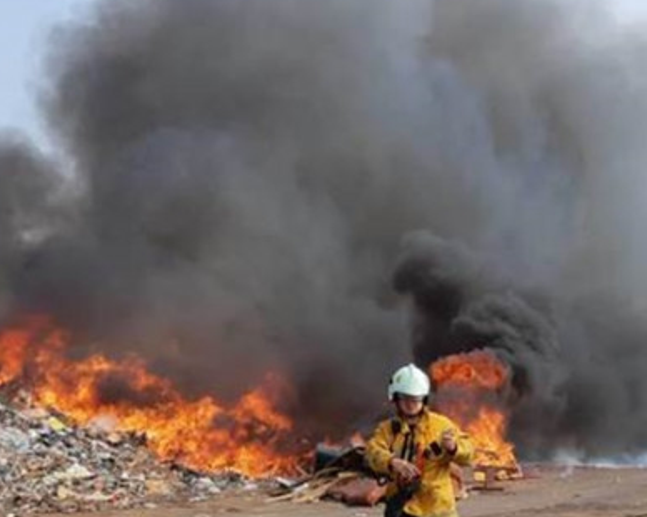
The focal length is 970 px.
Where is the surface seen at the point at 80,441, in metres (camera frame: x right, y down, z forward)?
(-3.84, 2.89, 15.06)

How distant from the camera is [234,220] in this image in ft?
82.4

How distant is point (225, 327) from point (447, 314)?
5.44m

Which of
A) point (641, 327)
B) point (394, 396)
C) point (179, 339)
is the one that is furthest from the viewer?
point (641, 327)

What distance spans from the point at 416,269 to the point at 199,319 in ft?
18.1

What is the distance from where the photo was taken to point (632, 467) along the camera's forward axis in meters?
16.9

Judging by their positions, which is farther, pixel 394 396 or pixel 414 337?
pixel 414 337

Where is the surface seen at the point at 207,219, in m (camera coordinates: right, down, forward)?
(-3.00, -1.00, 25.08)

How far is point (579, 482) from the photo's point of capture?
14.1 metres

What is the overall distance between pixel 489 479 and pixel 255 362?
9.45 meters

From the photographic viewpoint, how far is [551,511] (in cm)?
1069

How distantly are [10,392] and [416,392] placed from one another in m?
15.9

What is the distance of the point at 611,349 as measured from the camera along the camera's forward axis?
2754 centimetres

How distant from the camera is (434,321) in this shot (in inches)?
942

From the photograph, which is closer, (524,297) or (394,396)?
(394,396)

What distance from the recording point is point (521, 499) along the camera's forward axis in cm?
1205

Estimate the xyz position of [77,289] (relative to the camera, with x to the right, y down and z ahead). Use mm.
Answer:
(-6155, 777, 24078)

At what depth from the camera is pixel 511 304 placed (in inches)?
873

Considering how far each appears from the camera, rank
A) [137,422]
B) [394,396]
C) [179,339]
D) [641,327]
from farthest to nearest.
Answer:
[641,327] > [179,339] > [137,422] > [394,396]

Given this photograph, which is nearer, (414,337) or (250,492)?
(250,492)

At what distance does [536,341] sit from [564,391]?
7.15 ft

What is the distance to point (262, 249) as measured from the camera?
25.3 m

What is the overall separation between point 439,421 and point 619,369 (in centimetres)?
2308
